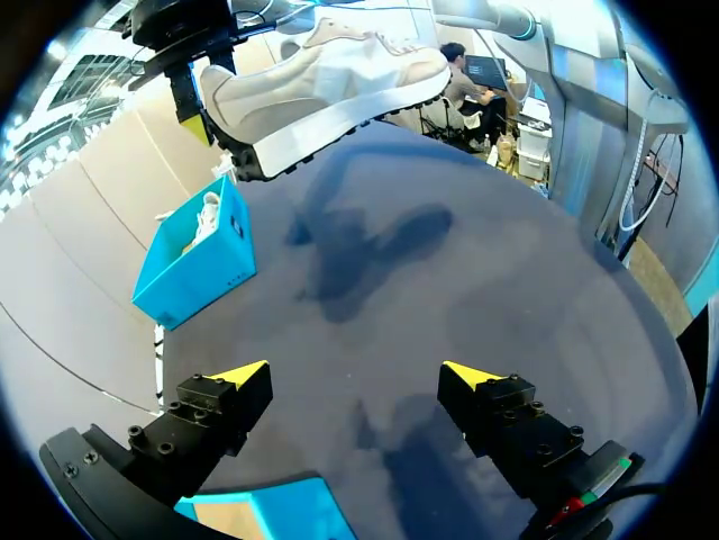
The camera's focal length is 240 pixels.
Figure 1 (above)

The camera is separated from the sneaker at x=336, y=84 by 142 mm.
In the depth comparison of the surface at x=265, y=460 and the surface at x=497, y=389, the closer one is the surface at x=497, y=389.
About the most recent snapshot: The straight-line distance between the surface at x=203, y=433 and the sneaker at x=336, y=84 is 218 mm.
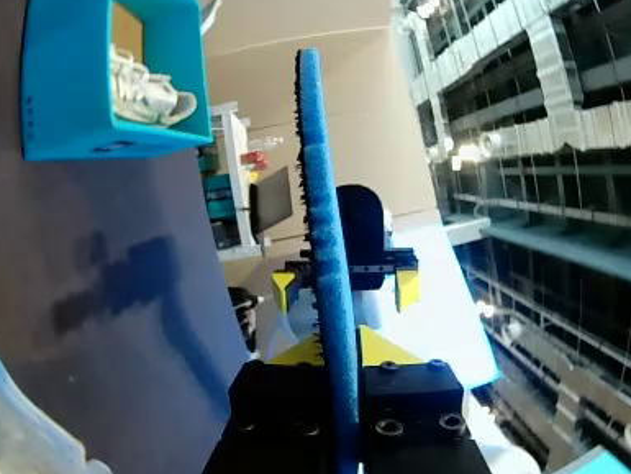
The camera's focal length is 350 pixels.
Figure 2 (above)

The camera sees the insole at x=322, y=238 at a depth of 81 mm.
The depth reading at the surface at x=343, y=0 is 2114 mm.
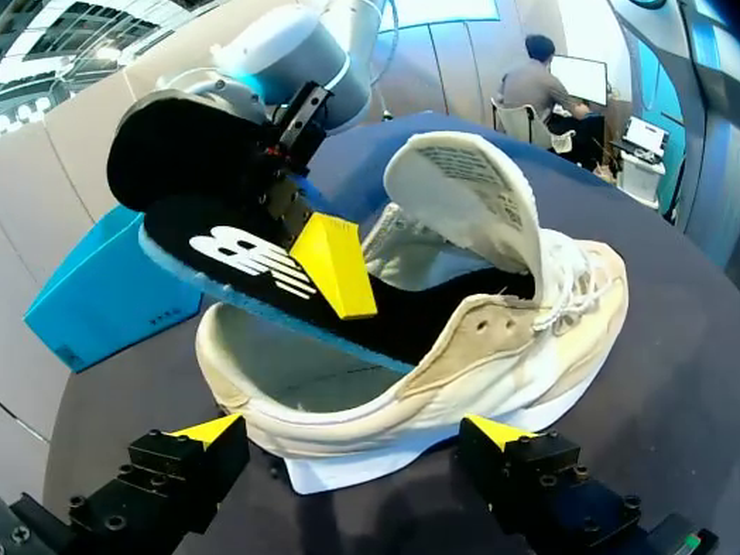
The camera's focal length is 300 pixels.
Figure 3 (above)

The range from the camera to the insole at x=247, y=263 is 96 mm.
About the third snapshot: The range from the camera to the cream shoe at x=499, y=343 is 105 mm.
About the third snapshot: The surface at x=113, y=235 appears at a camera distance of 512 mm.
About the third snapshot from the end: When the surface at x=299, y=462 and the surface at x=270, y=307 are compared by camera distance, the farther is the surface at x=270, y=307.
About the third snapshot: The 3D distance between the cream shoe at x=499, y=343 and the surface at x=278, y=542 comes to 176 mm.
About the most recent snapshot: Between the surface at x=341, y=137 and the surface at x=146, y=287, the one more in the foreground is the surface at x=146, y=287.
